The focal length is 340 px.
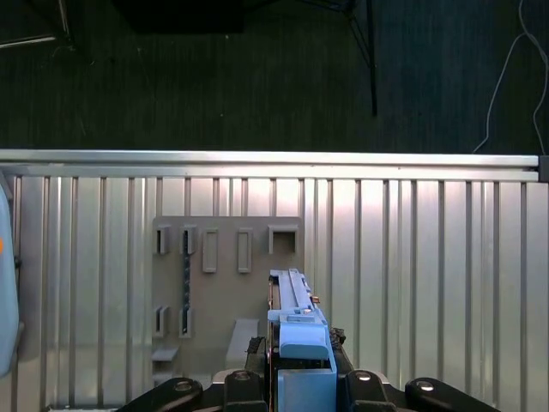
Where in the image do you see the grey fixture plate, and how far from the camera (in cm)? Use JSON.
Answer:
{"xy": [214, 283], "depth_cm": 46.0}

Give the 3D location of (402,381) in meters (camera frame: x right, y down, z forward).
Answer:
(0.179, 0.240, 0.471)

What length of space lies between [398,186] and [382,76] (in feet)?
3.221

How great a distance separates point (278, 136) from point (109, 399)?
3.306 feet

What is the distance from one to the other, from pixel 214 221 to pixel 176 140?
90.6 centimetres

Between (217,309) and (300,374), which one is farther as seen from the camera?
(217,309)

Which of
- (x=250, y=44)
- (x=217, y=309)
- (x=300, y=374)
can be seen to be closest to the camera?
(x=300, y=374)

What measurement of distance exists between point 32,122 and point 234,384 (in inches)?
60.24

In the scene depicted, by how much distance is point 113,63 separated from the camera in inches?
50.51

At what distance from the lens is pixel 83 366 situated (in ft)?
1.531

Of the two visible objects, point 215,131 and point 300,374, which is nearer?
point 300,374

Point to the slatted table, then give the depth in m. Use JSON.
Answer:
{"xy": [429, 257], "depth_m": 0.476}

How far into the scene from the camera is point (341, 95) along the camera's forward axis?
129.1 cm

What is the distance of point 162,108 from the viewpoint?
1.279 meters

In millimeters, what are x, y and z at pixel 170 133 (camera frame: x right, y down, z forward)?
(-394, -288, 1277)

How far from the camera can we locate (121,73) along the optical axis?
1282 mm

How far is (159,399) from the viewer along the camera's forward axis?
0.095 metres

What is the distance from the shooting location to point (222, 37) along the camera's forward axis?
4.232 feet

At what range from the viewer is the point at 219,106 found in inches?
50.44
